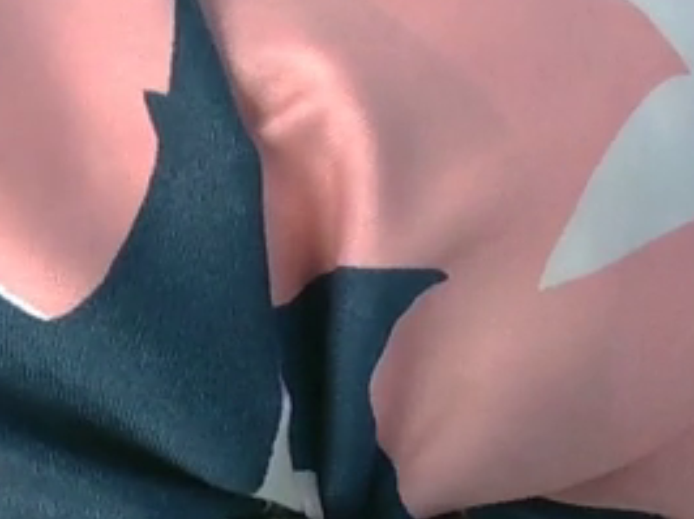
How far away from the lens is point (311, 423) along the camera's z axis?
109 mm

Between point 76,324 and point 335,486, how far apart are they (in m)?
0.031

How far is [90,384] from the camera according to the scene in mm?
99

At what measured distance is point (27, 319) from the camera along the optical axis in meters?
0.098

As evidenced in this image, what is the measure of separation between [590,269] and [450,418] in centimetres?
2.3

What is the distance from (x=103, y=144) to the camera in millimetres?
103

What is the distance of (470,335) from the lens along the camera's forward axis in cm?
10.8

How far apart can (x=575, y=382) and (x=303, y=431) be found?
0.099 ft

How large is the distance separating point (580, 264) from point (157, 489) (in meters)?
0.051

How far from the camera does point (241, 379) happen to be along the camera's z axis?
0.102 m

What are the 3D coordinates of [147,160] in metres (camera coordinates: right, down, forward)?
(-0.020, -0.010, 0.103)

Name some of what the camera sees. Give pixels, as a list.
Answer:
- shorts (384, 155)

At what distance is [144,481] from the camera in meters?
0.102

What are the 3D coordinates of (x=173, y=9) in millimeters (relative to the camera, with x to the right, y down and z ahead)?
(-18, -25, 107)

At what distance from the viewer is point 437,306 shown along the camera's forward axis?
4.21 inches
